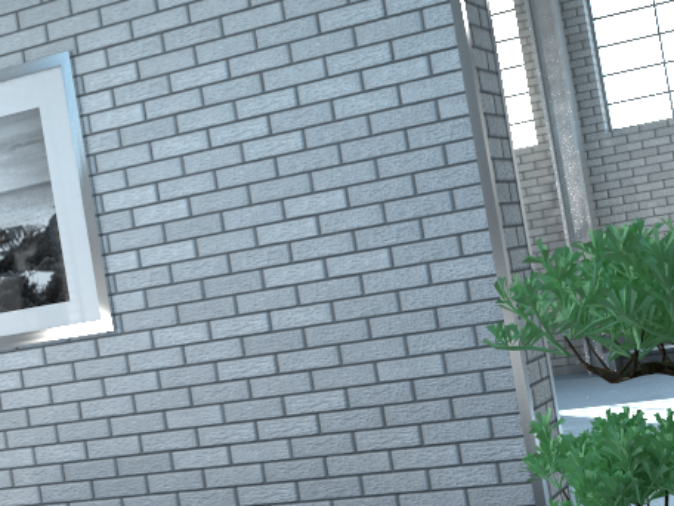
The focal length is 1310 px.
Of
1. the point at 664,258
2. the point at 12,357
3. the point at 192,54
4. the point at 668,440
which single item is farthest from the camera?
the point at 12,357

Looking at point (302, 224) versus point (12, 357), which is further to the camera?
point (12, 357)

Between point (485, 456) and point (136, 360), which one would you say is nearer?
point (485, 456)

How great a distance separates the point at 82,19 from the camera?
15.3 ft

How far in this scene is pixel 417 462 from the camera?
4.21 m

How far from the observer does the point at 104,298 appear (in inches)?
183

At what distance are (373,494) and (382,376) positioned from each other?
0.39 metres

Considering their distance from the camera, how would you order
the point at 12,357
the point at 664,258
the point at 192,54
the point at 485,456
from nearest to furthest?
the point at 664,258
the point at 485,456
the point at 192,54
the point at 12,357

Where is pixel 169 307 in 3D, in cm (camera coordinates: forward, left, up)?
(456, 59, -19)

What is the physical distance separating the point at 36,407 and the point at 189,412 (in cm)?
66

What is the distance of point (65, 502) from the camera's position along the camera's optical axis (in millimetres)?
4783

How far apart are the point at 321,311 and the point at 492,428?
68 centimetres

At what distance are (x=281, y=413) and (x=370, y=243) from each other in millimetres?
661

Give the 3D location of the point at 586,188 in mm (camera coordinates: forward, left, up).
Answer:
(11025, -2086, 539)

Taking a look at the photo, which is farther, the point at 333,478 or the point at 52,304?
the point at 52,304

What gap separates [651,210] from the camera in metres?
11.1

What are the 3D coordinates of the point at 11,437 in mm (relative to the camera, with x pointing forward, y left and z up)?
(4870, 1215, -686)

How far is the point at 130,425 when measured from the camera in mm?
4649

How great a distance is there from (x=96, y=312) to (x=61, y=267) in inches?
8.7

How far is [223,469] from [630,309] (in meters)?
3.92

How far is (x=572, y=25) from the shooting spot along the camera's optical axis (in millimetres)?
11281

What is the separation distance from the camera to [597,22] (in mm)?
11389

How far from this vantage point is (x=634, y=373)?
2.40 feet
